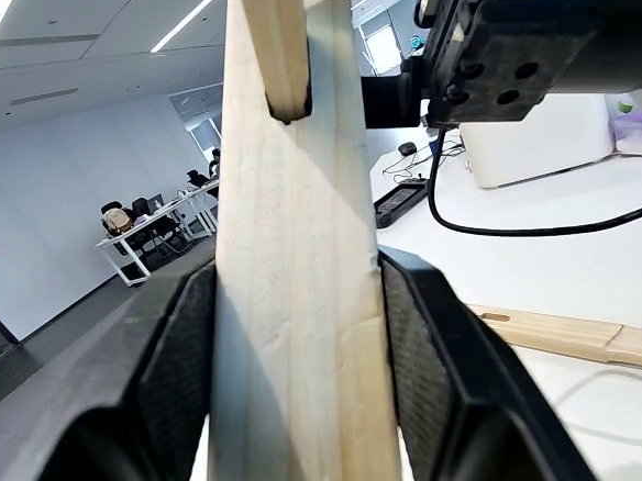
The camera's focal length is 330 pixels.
In camera coordinates, the point at (538, 322) has a depth of 30.7 cm.
Measured from the camera, the point at (334, 28) is 9.8 cm away.
In camera coordinates, the point at (338, 231) has a depth of 8.2 cm.
For the point at (225, 225) versus the point at (556, 371), closer to the camera is the point at (225, 225).
From the viewpoint of this photo, the point at (232, 427) is 6.7 cm away.
The distance between the lens and the point at (195, 350) is 6.7 cm.
